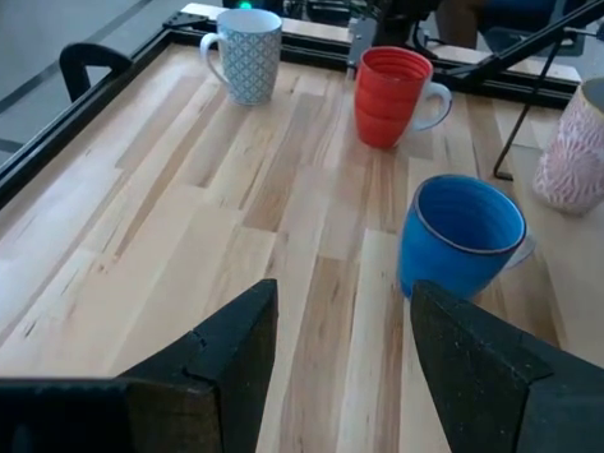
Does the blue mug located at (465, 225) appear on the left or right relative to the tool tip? right
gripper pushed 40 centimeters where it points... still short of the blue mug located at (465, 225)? no
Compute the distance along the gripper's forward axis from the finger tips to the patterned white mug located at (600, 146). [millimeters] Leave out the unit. 260
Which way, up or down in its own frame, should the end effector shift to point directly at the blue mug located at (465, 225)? down
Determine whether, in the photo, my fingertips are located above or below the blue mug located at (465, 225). below
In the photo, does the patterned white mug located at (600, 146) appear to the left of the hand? no
